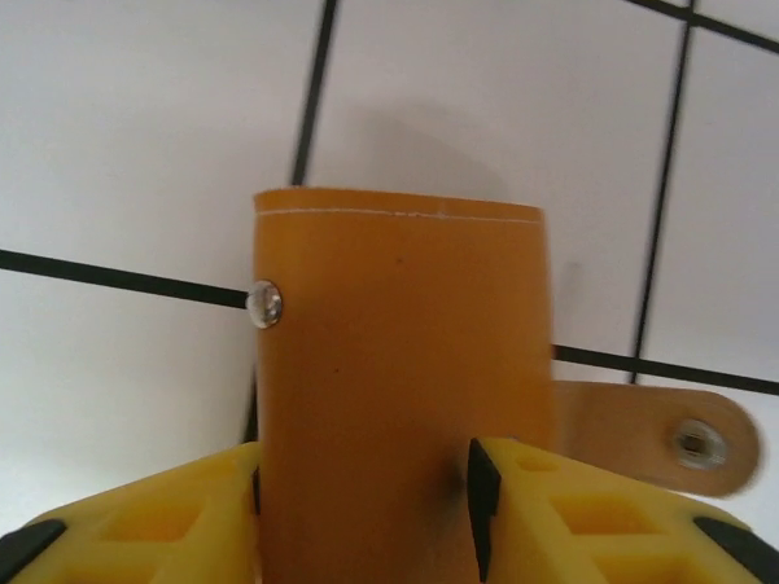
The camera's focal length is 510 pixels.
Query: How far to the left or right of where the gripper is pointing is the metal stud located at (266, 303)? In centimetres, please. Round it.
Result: 2 centimetres to the left.
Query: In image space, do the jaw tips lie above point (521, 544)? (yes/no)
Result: Yes.
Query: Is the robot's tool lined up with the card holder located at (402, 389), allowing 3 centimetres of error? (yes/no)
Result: Yes.
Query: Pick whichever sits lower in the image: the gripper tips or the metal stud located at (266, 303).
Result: The gripper tips.
